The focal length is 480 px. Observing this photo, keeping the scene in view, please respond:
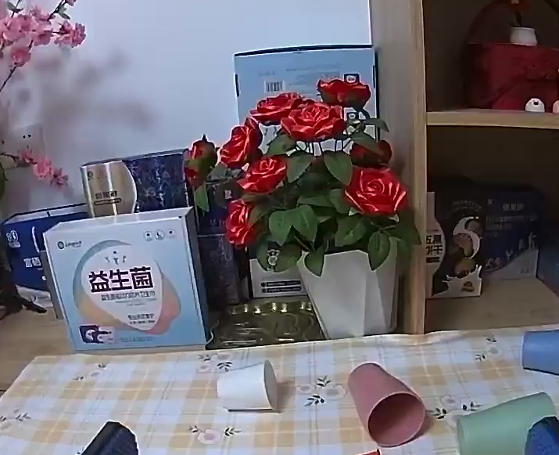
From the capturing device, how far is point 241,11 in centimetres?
94.8

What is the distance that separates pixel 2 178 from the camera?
1039mm

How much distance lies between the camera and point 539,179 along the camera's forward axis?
97.7 centimetres

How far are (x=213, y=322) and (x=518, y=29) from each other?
0.82 m

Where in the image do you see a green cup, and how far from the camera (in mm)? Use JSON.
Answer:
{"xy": [504, 427], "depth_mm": 428}

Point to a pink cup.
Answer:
(387, 405)

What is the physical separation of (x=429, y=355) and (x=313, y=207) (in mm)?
276

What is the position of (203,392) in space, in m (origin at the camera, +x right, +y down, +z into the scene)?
(-0.110, 0.228, 0.643)

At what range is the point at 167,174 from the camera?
867 millimetres

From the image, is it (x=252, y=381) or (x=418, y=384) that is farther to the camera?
(x=418, y=384)

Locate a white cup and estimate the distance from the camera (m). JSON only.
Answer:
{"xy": [248, 385], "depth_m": 0.570}

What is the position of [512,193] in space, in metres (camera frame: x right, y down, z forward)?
(0.483, -0.082, 0.925)

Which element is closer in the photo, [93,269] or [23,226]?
[93,269]

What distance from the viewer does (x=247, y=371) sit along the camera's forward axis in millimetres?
582

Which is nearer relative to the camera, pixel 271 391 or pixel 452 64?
pixel 271 391

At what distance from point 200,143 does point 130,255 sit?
8.72 inches

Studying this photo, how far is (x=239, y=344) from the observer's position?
821 mm

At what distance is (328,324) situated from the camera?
2.488ft

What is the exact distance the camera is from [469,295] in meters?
0.91

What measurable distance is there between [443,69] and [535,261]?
46.6 cm
